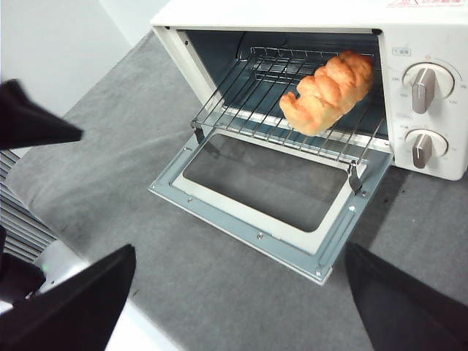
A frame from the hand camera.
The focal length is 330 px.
If the robot was trying to centre the bread located at (330, 91), did its aim overshoot to the right?

no

If pixels are streamed from the bottom row upward, does the oven located at (289, 193) arrive before the bread located at (330, 91)?

yes

